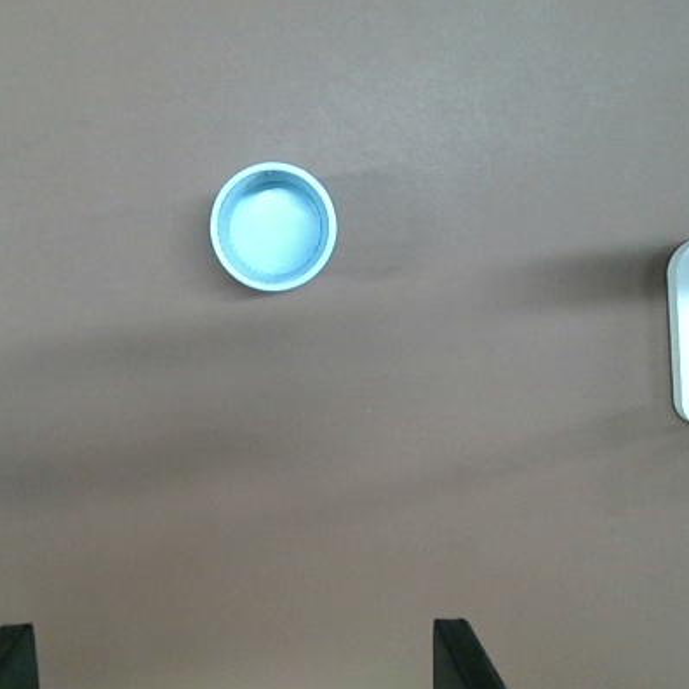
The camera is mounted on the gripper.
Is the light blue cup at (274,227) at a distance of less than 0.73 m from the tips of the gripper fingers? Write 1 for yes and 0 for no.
1
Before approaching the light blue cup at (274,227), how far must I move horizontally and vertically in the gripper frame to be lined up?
0.009 m right, 0.145 m up
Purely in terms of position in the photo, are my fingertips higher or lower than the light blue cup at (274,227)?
lower
